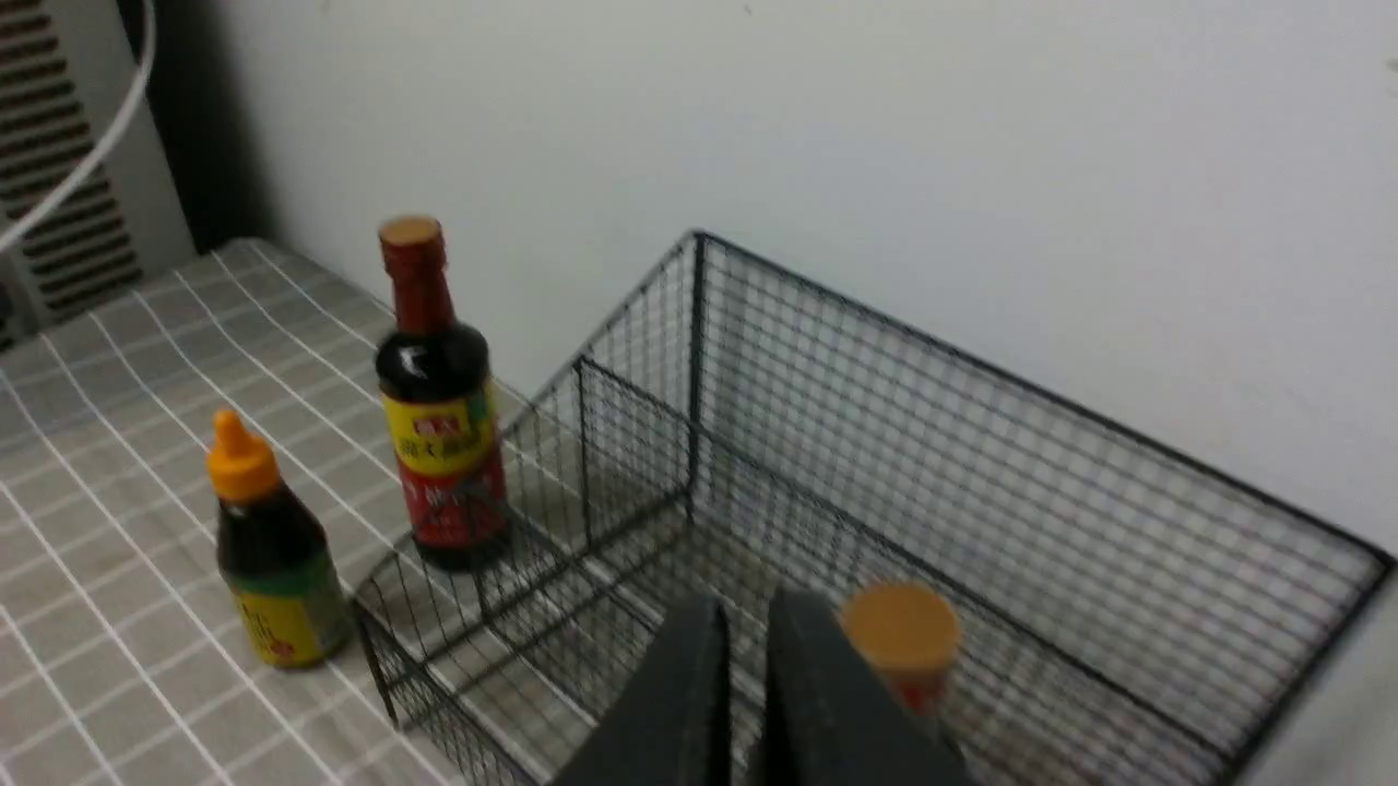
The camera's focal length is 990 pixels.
Operator: How much distance separates the camera from the short bottle seen at (274, 549)?
(A) 150 centimetres
(B) 262 centimetres
(C) 50 centimetres
(D) 86 centimetres
Robot: C
Operator: To grasp the broad bottle seen at (434, 353), what opening width is needed?
(A) 9 centimetres
(B) 6 centimetres
(C) 16 centimetres
(D) 3 centimetres
Robot: B
Operator: Please report the distance between the lens and the broad bottle seen at (434, 353).
(A) 52 centimetres
(B) 25 centimetres
Robot: A
